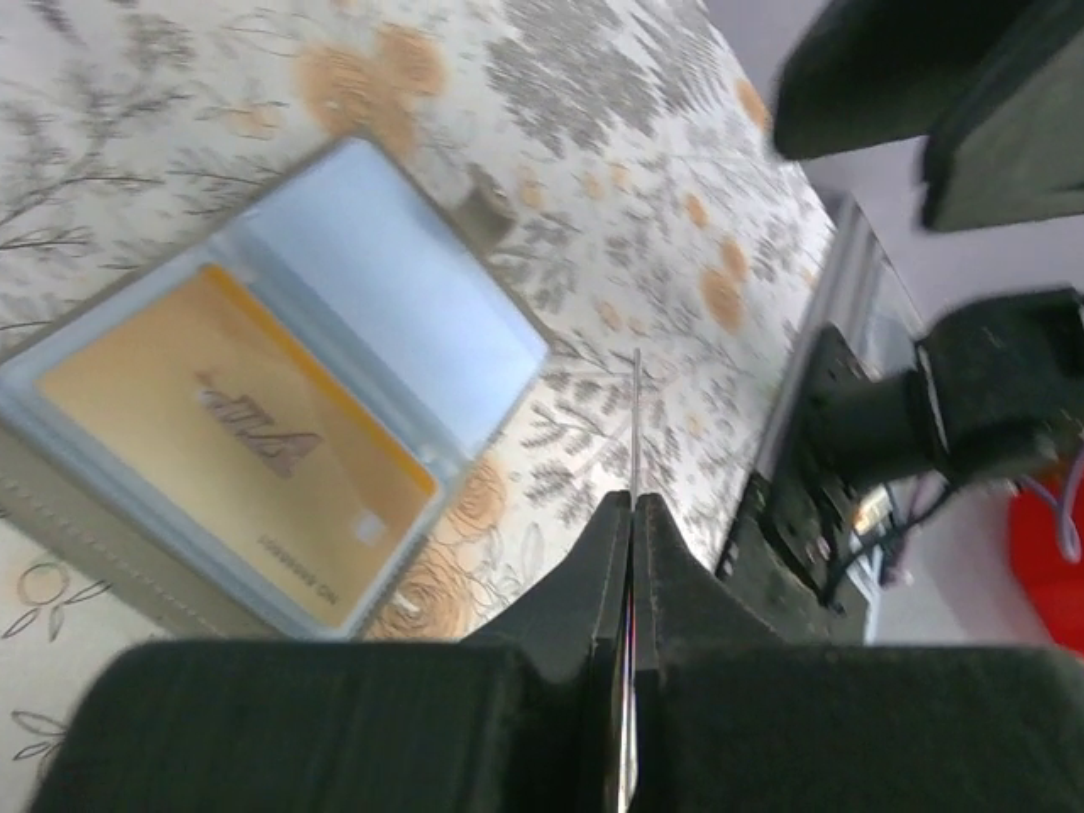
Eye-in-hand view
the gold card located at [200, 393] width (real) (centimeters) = 5.3
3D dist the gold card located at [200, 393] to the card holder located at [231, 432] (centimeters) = 1.1
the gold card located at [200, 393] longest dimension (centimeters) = 8.6
